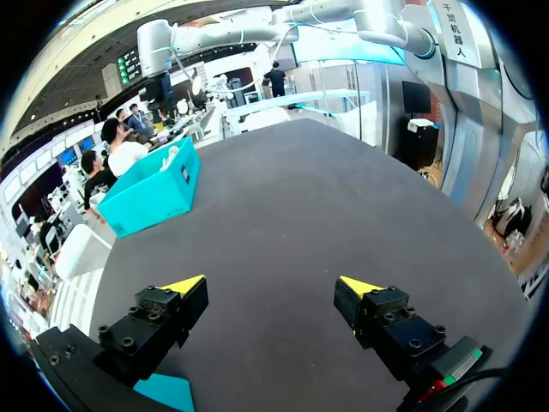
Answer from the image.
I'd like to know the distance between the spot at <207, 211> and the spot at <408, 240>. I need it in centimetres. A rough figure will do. Around 46cm.
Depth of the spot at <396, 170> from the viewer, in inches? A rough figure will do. Around 17in.
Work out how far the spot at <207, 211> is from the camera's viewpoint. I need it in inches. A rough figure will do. Around 18in.
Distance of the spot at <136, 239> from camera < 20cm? No.
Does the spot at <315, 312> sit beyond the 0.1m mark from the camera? Yes.
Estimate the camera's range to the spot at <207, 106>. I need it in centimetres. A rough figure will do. Around 469cm.
